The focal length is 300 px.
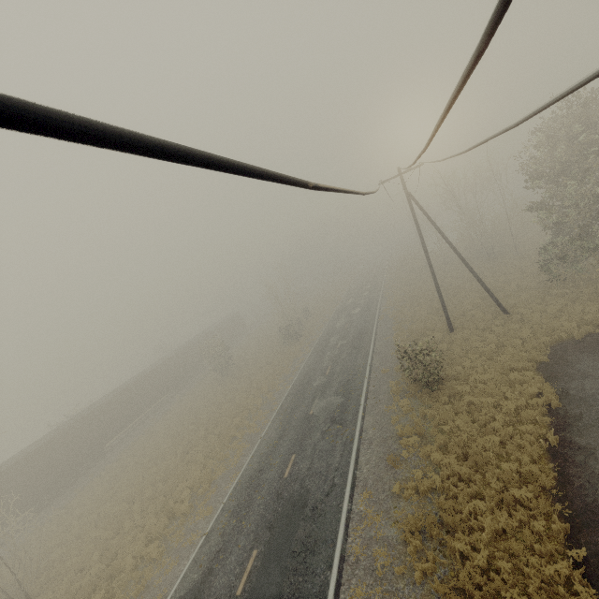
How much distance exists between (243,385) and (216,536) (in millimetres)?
18139

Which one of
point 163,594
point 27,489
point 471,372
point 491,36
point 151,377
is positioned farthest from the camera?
point 151,377

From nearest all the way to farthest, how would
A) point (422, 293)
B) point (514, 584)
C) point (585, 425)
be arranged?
point (514, 584) → point (585, 425) → point (422, 293)

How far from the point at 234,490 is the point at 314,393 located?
8.42 metres

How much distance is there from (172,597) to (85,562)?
8834 mm

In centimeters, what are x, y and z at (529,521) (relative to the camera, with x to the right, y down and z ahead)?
(694, 671, 905)

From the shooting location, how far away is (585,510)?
348 inches

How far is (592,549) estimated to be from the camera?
796cm

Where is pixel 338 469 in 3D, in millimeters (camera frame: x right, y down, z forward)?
(1852, 8100, 14281)

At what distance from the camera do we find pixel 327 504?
1270cm

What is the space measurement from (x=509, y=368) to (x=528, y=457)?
19.1ft

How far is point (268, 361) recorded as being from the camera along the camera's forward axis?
1371 inches

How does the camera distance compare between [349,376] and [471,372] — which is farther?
[349,376]

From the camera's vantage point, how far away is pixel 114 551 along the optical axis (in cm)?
1655

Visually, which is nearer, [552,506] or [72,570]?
[552,506]

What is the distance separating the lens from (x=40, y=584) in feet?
54.3

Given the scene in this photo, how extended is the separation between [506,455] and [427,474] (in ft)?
10.1

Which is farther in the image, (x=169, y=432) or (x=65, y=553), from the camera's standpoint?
(x=169, y=432)

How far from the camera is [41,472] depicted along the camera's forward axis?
82.0ft

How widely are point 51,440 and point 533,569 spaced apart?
33.9 metres

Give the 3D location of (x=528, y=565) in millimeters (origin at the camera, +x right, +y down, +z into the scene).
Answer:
(6286, 7314, 8227)

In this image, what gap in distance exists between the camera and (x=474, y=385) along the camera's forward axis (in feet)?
50.9

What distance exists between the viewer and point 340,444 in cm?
1590
